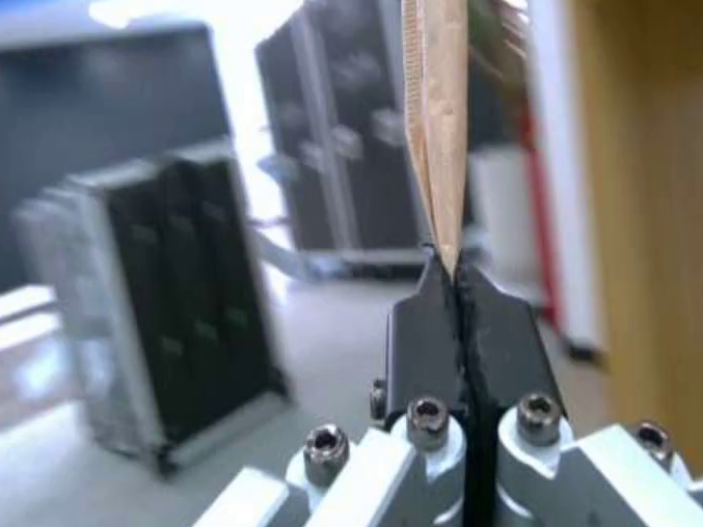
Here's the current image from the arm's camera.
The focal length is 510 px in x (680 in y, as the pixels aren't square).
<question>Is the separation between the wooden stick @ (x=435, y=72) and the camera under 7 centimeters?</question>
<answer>no</answer>
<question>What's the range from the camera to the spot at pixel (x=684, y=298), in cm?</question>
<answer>approx. 61.4 centimeters</answer>
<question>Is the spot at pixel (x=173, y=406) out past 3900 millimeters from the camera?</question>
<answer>no</answer>
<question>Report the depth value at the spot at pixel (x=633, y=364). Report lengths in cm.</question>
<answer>approx. 58.4 centimeters</answer>
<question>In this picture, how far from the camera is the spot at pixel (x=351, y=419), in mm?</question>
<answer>approx. 1665 millimeters</answer>
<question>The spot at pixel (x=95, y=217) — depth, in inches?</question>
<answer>approx. 59.5 inches</answer>
